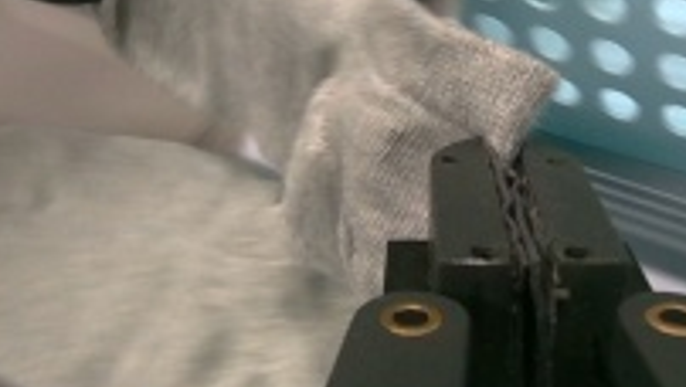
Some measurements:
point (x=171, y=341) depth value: 193 millimetres
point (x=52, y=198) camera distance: 243 millimetres
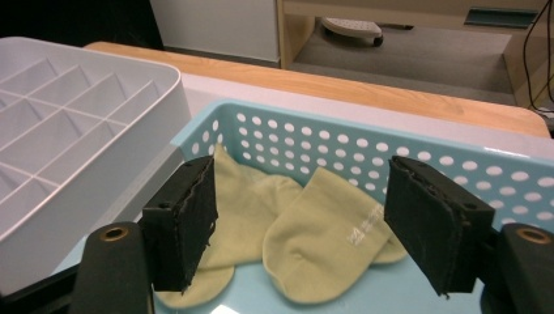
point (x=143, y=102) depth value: 322 millimetres
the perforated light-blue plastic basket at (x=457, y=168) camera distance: 202 millimetres
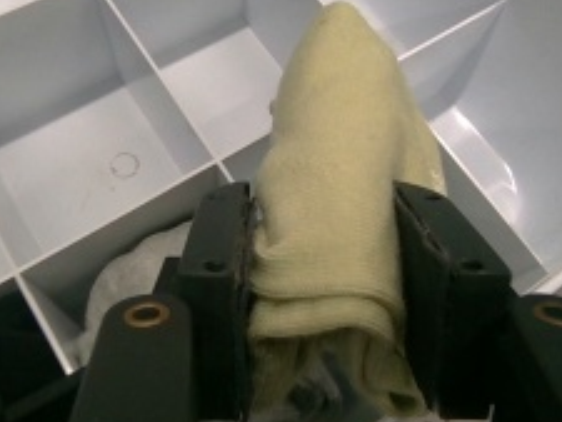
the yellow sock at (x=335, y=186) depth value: 88 millimetres
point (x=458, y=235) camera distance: 80 millimetres
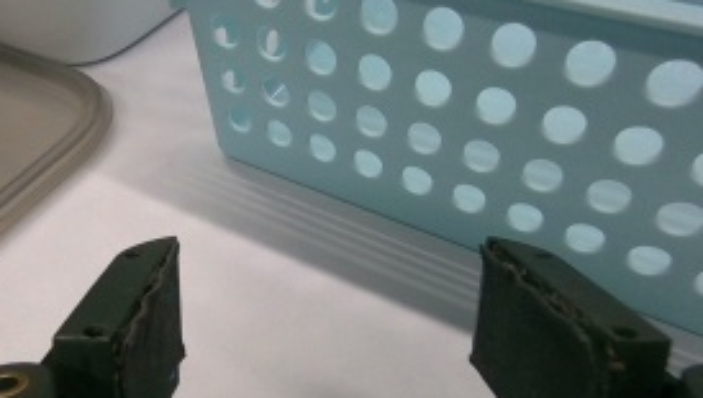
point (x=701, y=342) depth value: 151 millimetres
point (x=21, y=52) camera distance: 229 millimetres
